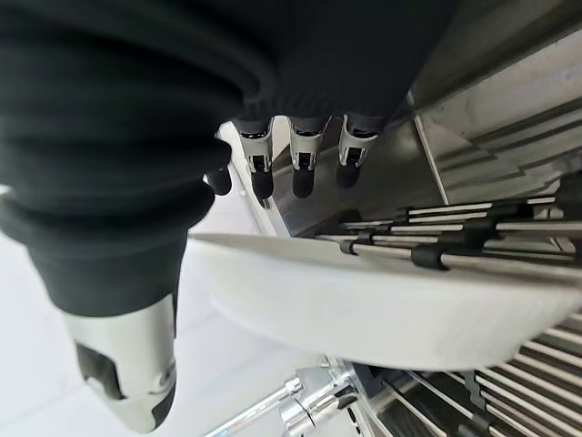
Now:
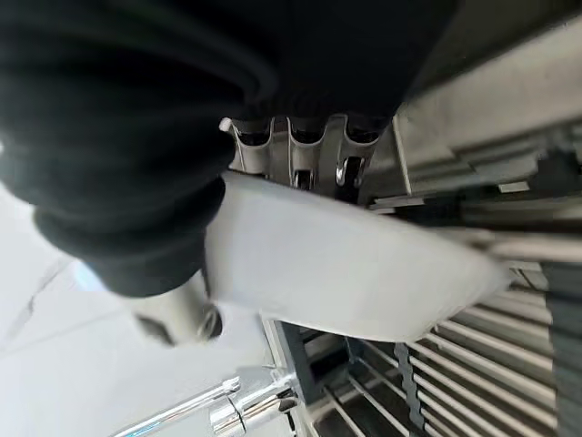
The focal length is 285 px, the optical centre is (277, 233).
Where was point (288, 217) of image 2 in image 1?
[345, 260]
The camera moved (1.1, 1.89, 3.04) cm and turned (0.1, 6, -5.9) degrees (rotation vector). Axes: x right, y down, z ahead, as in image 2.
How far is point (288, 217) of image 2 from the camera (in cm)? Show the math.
Match in image 1: (345, 260)
Lens distortion: small
With the camera's turn undone = (345, 260) rotated by (-0.1, -6, 5.9) degrees = (311, 265)
Disparity in y = 265 - 217 = 48 px
Pixels from centre = 265 - 233 = 32 px
Depth = (focal length * move down - pixels from centre * move ahead) / disparity = (285 * 1.89 - 32 * 3.04) / 48 = (538.65 - 97.28) / 48 = 441.37 / 48 = 9.2 cm
